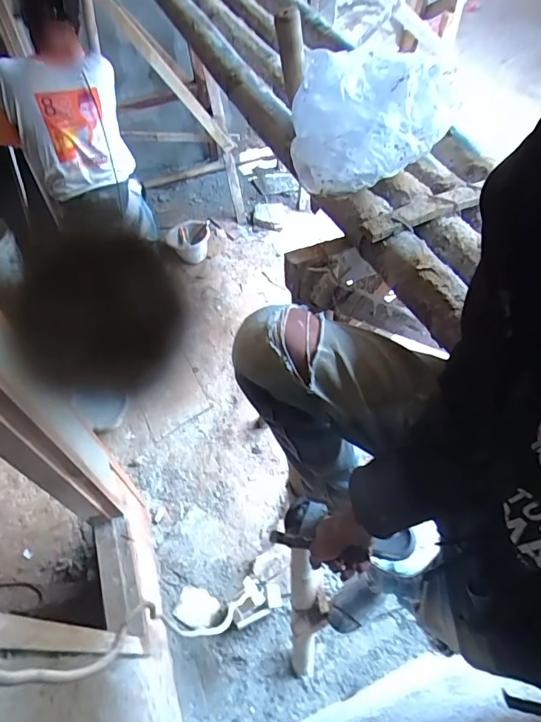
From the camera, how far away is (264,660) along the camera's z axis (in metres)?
1.558

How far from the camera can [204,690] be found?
4.901ft

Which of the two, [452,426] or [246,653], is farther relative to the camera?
[246,653]

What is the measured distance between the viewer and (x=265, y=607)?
1.634 meters

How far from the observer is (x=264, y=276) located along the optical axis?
261.7 centimetres

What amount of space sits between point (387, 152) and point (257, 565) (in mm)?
1575

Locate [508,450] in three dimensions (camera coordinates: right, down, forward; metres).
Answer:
(0.186, 0.070, 0.357)

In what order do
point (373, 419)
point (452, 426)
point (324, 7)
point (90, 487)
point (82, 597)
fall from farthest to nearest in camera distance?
point (324, 7) → point (82, 597) → point (90, 487) → point (373, 419) → point (452, 426)

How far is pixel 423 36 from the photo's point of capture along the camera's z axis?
2235mm

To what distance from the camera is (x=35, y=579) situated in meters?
1.799

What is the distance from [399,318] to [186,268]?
6.760 feet

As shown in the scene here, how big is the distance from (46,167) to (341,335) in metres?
1.495

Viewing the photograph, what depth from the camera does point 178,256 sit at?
2.565 m

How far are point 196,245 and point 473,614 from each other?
2.339 metres

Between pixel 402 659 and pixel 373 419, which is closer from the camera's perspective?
pixel 373 419

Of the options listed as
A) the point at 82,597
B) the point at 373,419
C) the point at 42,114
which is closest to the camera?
the point at 373,419

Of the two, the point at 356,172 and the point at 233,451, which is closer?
the point at 356,172

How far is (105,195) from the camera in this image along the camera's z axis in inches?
68.41

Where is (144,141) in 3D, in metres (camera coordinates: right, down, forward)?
(-0.719, -1.258, 2.613)

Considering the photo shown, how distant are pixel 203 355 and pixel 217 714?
146.1 cm

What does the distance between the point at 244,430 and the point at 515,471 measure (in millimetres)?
1765

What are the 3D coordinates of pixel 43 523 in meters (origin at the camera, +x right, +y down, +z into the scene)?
(-0.945, 0.677, 1.899)

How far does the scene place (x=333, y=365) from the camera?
20.23 inches
